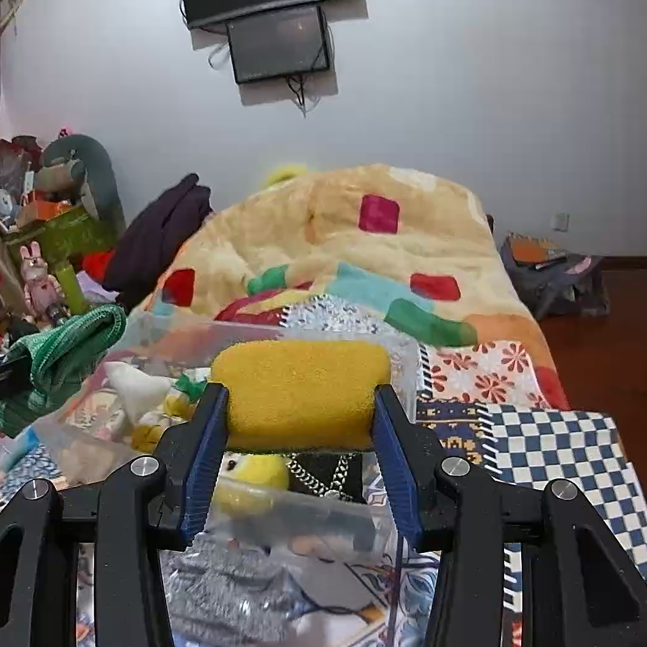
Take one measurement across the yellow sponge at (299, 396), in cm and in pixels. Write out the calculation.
Actual span ≈ 3.6 cm
Opposite edges: (299, 339), (299, 449)
Apparent span = 449 − 339 = 110 px
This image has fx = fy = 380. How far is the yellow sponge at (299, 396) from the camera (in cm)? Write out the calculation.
Distance = focal length × actual span ÷ apparent span = 380 × 3.6 ÷ 110 = 12.4 cm
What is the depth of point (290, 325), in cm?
43.3
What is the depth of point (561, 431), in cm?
24.7
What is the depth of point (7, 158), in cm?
150.3
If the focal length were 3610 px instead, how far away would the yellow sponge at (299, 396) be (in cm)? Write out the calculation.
Distance = focal length × actual span ÷ apparent span = 3610 × 3.6 ÷ 110 = 118.1 cm
